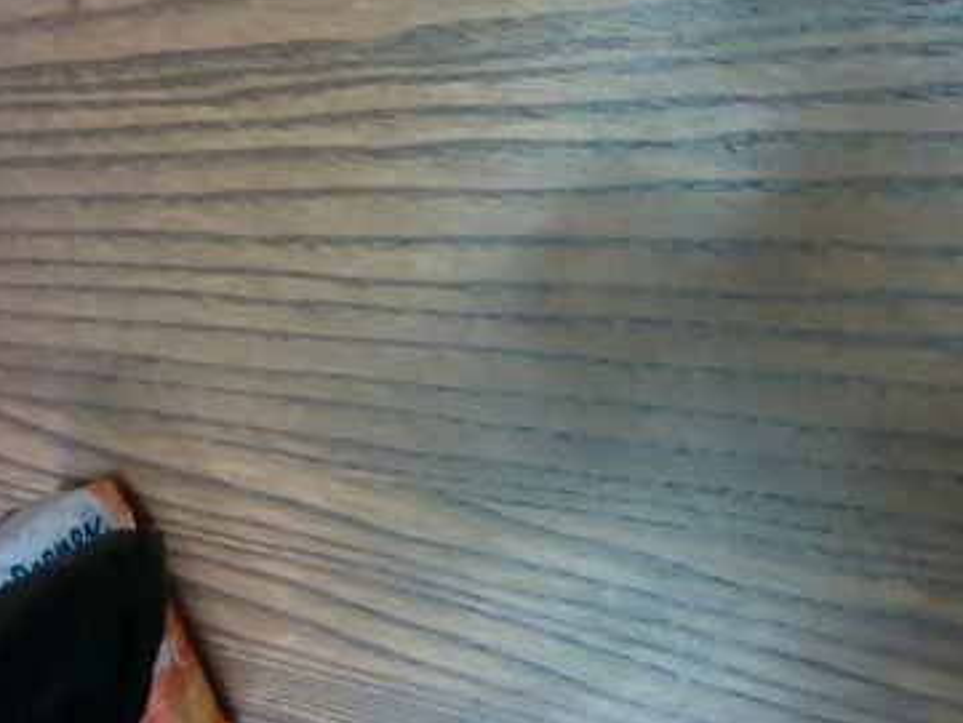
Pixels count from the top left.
1. left or right to line up w/ the packet at <44, 532>?
[1] right [2] left
[2] left
2. 4.6 cm forward along the gripper axis — would that still leave it short of the packet at <44, 532>?
[1] Yes [2] No
[1] Yes
